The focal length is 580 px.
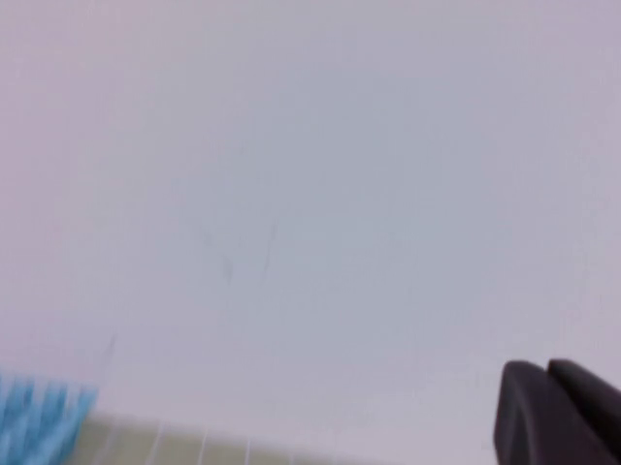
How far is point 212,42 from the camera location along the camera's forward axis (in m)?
0.504

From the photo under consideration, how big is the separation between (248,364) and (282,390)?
4.3cm

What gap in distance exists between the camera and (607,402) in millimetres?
94

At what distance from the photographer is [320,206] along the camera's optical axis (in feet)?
1.765

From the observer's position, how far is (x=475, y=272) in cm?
56.0

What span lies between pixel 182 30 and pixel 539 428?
0.483 metres

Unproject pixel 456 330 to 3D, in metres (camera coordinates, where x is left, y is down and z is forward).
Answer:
(-0.149, 0.089, 0.570)

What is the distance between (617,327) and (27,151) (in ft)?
1.891

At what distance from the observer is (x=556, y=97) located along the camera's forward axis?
1.739 ft

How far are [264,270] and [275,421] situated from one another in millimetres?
153

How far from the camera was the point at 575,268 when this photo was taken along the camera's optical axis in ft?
1.854

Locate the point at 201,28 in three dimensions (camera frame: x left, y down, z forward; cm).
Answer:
(8.6, -18.0, 50.2)

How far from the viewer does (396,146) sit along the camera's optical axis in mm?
531

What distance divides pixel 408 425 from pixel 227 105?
356mm

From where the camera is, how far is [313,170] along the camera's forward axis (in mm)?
531

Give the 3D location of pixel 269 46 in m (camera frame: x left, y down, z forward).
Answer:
(0.029, -0.166, 0.507)

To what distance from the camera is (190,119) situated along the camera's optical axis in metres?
0.517

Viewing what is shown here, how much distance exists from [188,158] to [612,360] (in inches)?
17.92
